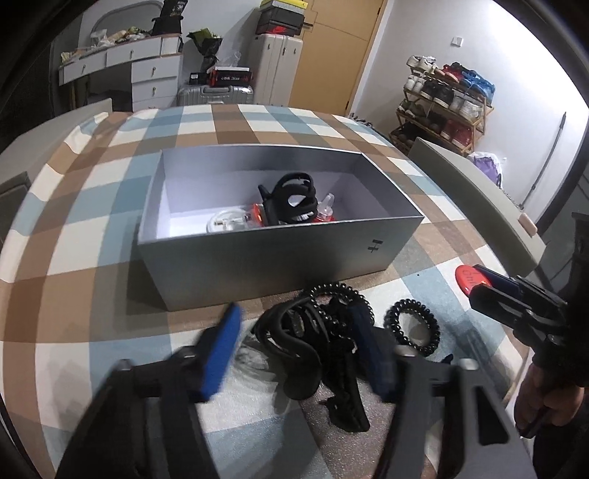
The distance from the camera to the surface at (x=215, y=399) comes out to 10 cm.
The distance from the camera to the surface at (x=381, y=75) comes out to 165 cm.
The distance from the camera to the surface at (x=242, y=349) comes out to 12 cm.
